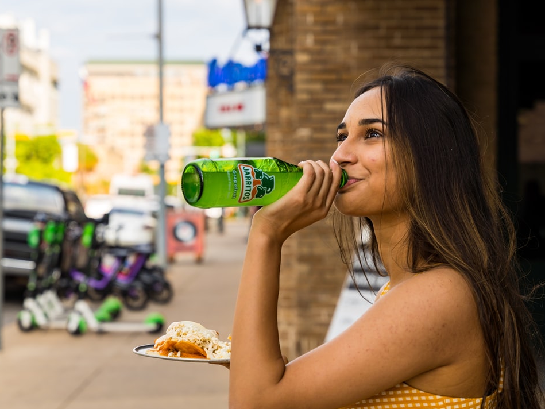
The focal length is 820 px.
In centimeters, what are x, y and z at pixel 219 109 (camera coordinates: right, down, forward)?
(-115, -204, 1759)

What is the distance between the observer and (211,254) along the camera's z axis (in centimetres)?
2492

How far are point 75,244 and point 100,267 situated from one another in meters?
1.30

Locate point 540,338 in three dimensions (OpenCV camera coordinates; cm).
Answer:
(72, 36, 221)

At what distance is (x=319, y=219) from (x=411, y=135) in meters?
0.26

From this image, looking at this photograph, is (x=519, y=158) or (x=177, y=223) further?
(x=177, y=223)

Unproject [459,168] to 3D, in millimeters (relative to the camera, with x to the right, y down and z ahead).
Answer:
(396, -76, 1742)

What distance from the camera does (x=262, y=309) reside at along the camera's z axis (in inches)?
65.0

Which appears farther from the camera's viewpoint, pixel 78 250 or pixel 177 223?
pixel 177 223

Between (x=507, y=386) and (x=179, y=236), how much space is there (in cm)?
1960

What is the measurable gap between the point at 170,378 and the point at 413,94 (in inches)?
243

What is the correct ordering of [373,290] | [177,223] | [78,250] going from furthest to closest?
[177,223] → [78,250] → [373,290]

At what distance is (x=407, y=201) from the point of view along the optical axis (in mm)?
1742

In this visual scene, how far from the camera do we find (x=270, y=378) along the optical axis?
1.58 meters

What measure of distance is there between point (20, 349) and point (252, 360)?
8.13m

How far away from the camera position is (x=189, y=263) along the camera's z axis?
70.8ft

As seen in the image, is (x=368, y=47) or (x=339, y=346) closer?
(x=339, y=346)

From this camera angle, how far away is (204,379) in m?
7.51

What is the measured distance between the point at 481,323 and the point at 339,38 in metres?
5.54

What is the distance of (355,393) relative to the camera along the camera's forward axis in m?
1.56

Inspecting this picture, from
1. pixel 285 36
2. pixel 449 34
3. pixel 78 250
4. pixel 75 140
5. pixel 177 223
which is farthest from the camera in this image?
pixel 75 140

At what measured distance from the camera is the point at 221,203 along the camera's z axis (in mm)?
1736

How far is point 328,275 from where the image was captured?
7.15 m
